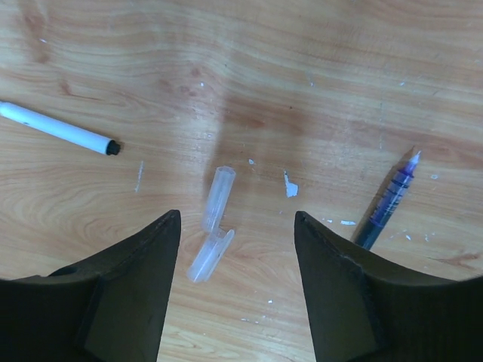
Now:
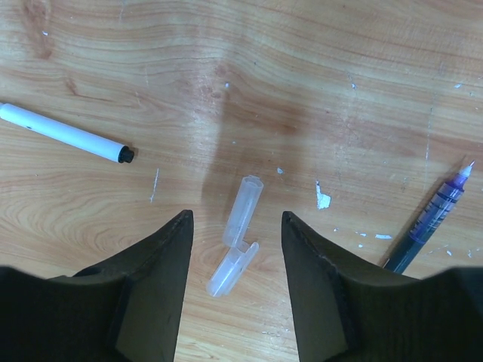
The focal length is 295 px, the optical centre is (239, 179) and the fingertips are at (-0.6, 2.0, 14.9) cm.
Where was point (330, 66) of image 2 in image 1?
[291, 67]
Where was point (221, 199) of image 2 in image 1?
[198, 188]
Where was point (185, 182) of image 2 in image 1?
[166, 173]
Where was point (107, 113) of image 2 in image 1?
[97, 110]
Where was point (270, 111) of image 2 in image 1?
[241, 108]
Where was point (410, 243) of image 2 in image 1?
[371, 227]
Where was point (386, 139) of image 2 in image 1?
[343, 132]
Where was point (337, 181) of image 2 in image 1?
[303, 170]
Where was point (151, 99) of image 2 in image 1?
[136, 97]
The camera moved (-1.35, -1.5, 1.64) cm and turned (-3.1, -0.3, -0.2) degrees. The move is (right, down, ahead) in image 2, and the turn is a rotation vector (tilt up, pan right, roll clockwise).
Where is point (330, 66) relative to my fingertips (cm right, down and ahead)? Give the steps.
Same point in image 1: (291, 67)
Lens distortion: small
Corrected for the turn = (291, 67) rotated by (3.1, 0.3, 0.2) degrees = (294, 48)
Parallax in x = 294 − 330 = -36 px
Pixels from centre = 294 − 239 = 55 px
Depth = (focal length × move right − pixels from centre × move ahead) / parallax = (295 × (-1.35) − 55 × 1.64) / (-36) = (-398.25 − 90.2) / (-36) = -488.45 / (-36) = 13.6 cm
Right of the camera = (x − centre x) × depth / focal length = (330 − 239) × 13.6 / 295 = 4.2 cm
Down from the camera = (y − centre y) × depth / focal length = (66 − 179) × 13.6 / 295 = -5.2 cm
From the fingertips = (right, down, depth) − fingertips = (4.2, -5.2, 13.6) − (-0.6, 2.0, 14.9) = (4.8, -7.2, -1.3) cm
Is that point where the fingertips would close? no
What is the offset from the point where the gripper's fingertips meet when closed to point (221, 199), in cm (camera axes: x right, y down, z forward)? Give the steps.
Same point in image 1: (198, 188)
Lens distortion: small
Corrected for the turn = (198, 188) rotated by (3.1, 0.3, 0.2) degrees = (200, 172)
Parallax in y = 172 − 199 = -27 px
Pixels from centre = 172 − 179 = -7 px
Depth = (focal length × move down − pixels from centre × move ahead) / parallax = (295 × (-1.5) − (-7) × 1.64) / (-27) = (-442.5 − (-11.48)) / (-27) = -431.02 / (-27) = 16.0 cm
Right of the camera = (x − centre x) × depth / focal length = (221 − 239) × 16.0 / 295 = -1.0 cm
Down from the camera = (y − centre y) × depth / focal length = (199 − 179) × 16.0 / 295 = 1.1 cm
From the fingertips = (right, down, depth) − fingertips = (-1.0, 1.1, 16.0) − (-0.6, 2.0, 14.9) = (-0.4, -0.9, 1.1) cm
Is that point where the fingertips would close? maybe
